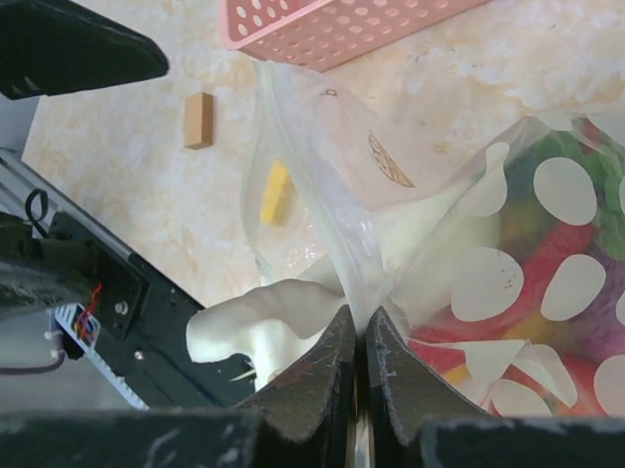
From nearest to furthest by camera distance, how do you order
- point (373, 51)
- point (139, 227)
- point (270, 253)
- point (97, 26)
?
point (97, 26), point (373, 51), point (270, 253), point (139, 227)

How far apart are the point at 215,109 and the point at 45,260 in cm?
22.9

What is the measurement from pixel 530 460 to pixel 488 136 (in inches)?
12.72

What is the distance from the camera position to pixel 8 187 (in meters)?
0.74

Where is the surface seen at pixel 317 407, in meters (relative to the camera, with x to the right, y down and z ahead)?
(0.001, 0.026, 0.076)

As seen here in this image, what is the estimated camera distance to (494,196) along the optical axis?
0.18 metres

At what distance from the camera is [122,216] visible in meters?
0.57

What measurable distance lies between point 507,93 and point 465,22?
0.211 feet

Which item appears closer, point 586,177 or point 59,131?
point 586,177

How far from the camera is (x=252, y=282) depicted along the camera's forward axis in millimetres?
445

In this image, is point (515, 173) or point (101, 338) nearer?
point (515, 173)

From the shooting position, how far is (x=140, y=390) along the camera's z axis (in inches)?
20.22

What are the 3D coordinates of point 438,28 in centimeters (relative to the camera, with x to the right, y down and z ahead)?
(9.2, -15.0, 35.7)

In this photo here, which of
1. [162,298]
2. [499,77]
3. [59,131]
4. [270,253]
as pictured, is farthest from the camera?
[59,131]

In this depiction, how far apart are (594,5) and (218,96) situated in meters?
0.33

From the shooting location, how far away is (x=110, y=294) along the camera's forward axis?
55.8 cm

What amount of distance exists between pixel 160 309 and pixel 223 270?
0.09 m

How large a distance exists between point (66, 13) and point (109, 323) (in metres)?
0.43

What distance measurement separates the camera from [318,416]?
0.07m

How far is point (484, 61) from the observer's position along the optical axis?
333 millimetres

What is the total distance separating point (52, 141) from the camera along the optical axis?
26.94 inches

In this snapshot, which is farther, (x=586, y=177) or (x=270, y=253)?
(x=270, y=253)

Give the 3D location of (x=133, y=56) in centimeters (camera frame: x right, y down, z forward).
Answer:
(-6.1, -6.2, 18.3)
